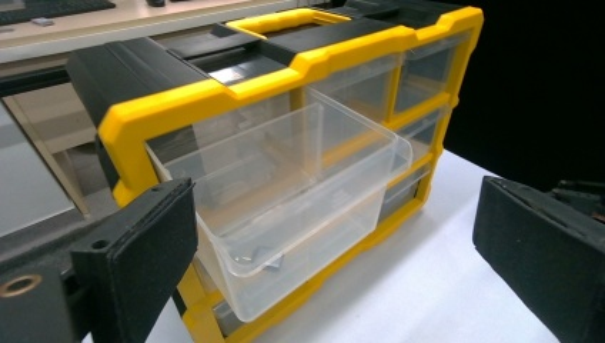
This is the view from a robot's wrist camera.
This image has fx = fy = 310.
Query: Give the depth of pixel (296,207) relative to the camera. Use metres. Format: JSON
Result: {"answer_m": 0.133}
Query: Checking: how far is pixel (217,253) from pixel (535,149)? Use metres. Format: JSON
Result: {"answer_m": 1.084}
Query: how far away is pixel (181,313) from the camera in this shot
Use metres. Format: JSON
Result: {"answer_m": 0.279}
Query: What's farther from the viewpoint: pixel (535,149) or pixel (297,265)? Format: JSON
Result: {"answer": "pixel (535,149)"}
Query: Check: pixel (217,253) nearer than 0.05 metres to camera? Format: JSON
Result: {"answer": false}
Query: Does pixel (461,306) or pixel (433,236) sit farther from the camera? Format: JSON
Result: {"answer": "pixel (433,236)"}
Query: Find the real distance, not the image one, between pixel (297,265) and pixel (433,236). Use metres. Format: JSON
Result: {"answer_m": 0.370}
